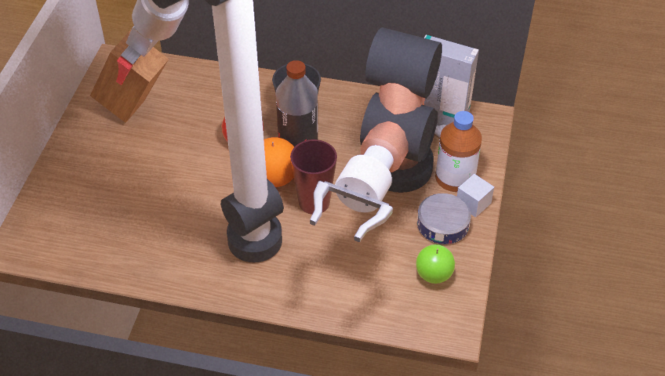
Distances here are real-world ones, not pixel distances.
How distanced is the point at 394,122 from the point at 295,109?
0.691 ft

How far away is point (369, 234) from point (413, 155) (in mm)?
185

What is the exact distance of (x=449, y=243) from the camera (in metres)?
1.606

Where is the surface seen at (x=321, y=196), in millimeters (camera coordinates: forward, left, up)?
(1416, 15, -12)

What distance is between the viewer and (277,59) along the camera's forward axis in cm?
228.0

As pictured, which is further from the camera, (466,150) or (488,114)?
(488,114)

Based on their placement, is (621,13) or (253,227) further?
(621,13)

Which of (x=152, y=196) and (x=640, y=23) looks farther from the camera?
(x=640, y=23)

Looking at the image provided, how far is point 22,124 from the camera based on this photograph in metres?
1.649

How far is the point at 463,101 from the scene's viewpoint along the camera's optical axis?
1.711m

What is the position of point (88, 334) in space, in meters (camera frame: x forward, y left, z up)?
(1.297, 0.315, -0.190)

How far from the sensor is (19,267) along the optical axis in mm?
1579

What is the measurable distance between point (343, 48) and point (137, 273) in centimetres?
84.4

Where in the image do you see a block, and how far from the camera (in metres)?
[132, 83], 1.656 metres

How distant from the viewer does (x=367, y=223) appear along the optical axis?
4.544 ft

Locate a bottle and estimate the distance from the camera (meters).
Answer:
(458, 152), 1.612 meters

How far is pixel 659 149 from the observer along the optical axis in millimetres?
2795

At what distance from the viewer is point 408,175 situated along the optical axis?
1662 millimetres

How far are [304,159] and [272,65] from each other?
0.715m
